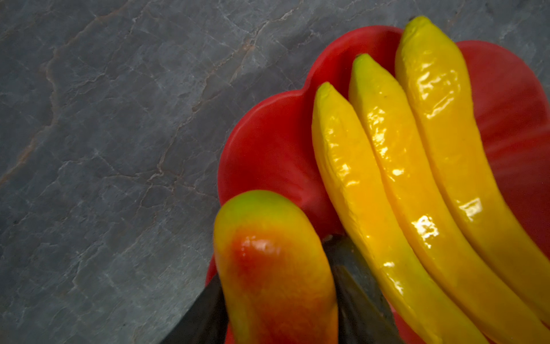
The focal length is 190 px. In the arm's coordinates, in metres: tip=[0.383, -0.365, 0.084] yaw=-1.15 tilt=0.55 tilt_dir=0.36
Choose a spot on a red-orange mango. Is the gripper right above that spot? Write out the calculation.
Red-orange mango: pixel (268, 253)
Going straight down, the gripper lands at: (275, 281)
Error right in the picture ≈ -0.004 m
Error up in the picture ≈ 0.021 m
Picture right, in the arm's axes = (cos(yaw), sin(yaw)) = (cos(-1.15), sin(-1.15)) = (0.408, -0.913)
Picture up, in the arm's axes = (-sin(yaw), cos(yaw)) = (0.913, 0.408)
Move = error right · picture right + error up · picture up = -0.004 · (0.408, -0.913) + 0.021 · (0.913, 0.408) = (0.018, 0.012) m
Target = tip + move = (0.383, -0.365) + (0.018, 0.012) = (0.401, -0.353) m
Distance to move = √(0.018² + 0.012²) = 0.022 m
Lined up (within 0.02 m)? 0.022 ≥ 0.02, so no
